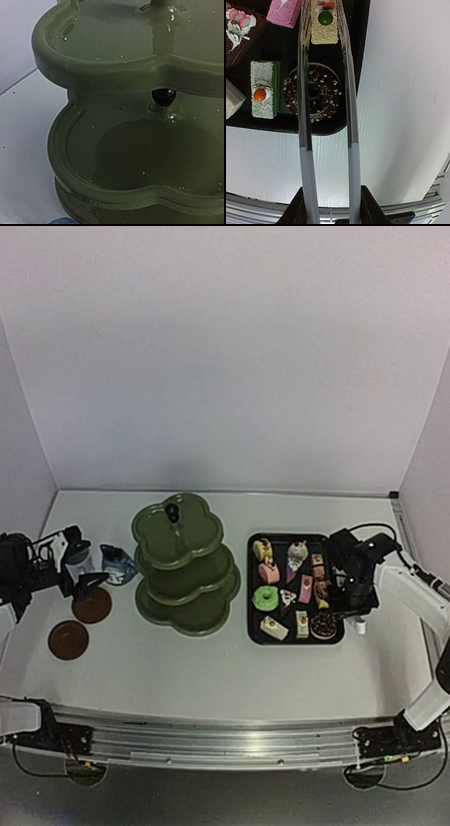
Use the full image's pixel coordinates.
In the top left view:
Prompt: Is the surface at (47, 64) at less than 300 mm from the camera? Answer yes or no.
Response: Yes.

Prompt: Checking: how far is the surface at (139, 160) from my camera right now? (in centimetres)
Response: 25.9 cm.

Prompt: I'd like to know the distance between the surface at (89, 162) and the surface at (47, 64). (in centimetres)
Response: 12.0 cm.

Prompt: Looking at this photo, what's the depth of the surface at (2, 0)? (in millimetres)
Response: 496 mm.

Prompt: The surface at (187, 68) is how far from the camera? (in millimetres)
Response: 153 mm.

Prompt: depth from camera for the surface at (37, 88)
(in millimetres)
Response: 562 mm.

